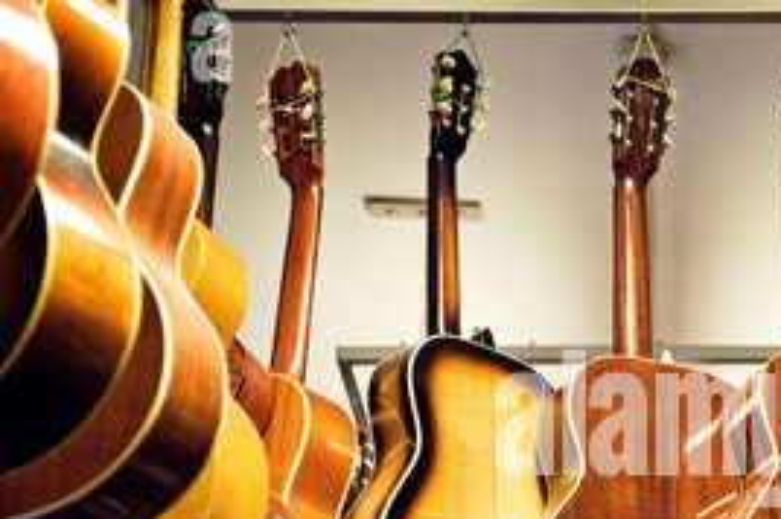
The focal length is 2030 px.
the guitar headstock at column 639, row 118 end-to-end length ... 0.19m
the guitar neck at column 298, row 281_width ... 0.04m
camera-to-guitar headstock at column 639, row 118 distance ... 3.16m
